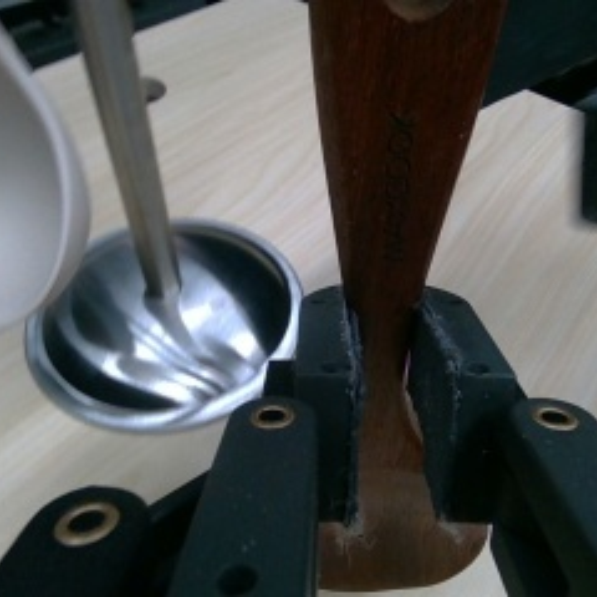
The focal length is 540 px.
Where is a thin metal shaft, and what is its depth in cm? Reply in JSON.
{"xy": [123, 143], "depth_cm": 21.3}
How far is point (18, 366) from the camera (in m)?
0.271
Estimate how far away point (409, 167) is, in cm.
7.9
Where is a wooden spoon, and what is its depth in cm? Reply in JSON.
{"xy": [401, 50], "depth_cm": 6.8}
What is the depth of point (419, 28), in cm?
6.6
